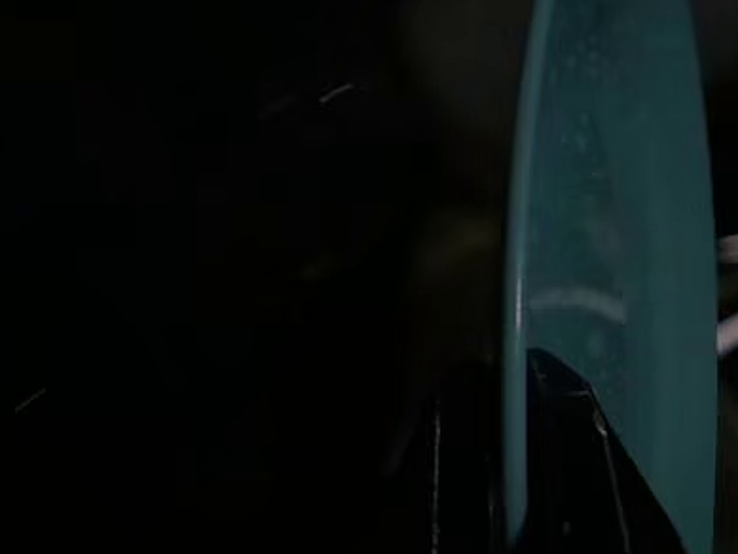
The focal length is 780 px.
Point (687,122) and the plate @ (609,295) sit about 6 centimeters from each other.
From where the picture was taken, the plate @ (609,295) is about 19 centimeters away.
Relative to the camera, point (687,122) is deeper than point (596,420) by 13 centimeters.
Point (687,177) appears at a camera distance of 21 centimeters.
From the lens, point (691,372) is about 22 centimeters away.
Between point (687,177) and point (511,336), the distance is 16 centimeters.
